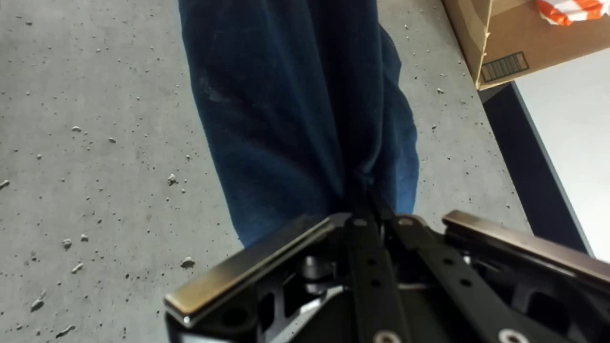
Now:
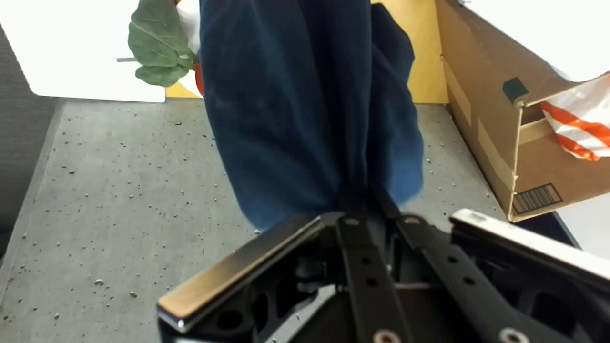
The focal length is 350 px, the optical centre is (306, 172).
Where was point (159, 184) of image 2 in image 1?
[125, 40]
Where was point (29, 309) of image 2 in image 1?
[9, 154]
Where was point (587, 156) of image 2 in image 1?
[561, 21]
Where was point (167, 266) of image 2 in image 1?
[142, 118]
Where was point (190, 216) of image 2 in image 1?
[162, 73]
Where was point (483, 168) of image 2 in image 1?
[458, 35]
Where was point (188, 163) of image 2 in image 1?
[153, 19]
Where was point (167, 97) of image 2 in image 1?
out of view
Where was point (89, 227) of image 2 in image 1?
[57, 80]
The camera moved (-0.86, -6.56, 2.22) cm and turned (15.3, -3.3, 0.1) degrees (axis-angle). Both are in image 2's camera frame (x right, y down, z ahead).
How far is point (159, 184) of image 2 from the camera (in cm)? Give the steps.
In image 1: (125, 40)
Lens distortion: small
With the camera's turn undone = (125, 40) rotated by (-15.3, 3.3, -0.1) degrees = (160, 141)
Disparity in y = 141 - 184 = -43 px
Pixels from centre = 141 - 172 = -31 px
Depth = (focal length * move down - pixels from centre * move ahead) / disparity = (350 * (-6.56) - (-31) * 2.22) / (-43) = (-2296 - (-68.82)) / (-43) = -2227.18 / (-43) = 51.8 cm
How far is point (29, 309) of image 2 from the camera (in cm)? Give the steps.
In image 1: (9, 154)
Lens distortion: small
With the camera's turn undone = (9, 154) rotated by (-15.3, 3.3, -0.1) degrees = (36, 248)
Disparity in y = 248 - 309 = -61 px
Pixels from centre = 248 - 172 = 76 px
Depth = (focal length * move down - pixels from centre * move ahead) / disparity = (350 * (-6.56) - 76 * 2.22) / (-61) = (-2296 - 168.72) / (-61) = -2464.72 / (-61) = 40.4 cm
